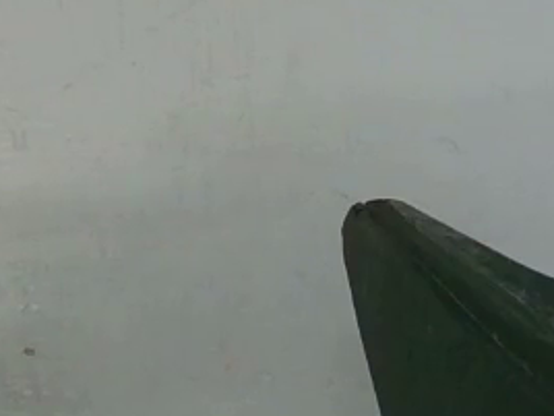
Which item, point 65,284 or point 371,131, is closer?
point 65,284

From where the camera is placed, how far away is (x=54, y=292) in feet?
0.678

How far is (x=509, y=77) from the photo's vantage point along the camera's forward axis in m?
0.252

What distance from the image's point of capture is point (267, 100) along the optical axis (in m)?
0.235

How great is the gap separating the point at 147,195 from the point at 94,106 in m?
0.028

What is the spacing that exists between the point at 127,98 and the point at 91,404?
77 millimetres

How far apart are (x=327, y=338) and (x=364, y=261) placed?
0.224ft

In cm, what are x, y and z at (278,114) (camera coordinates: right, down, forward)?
(0.0, -2.4, 23.4)

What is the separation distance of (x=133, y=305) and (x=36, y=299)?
23mm

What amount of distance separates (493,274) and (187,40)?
0.142 meters

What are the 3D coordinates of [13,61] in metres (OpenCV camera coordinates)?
(-0.069, -0.038, 0.226)

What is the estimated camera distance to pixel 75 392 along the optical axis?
0.200 meters

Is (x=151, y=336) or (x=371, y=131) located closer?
(x=151, y=336)

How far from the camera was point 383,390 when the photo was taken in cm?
14.4

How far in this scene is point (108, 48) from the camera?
0.762 ft

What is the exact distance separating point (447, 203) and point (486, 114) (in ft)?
0.094

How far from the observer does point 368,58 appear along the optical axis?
0.805 ft

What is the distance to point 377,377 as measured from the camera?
0.146m

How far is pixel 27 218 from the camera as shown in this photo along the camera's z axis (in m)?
0.212

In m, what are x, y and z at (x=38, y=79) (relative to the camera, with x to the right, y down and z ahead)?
(-0.062, -0.033, 0.225)
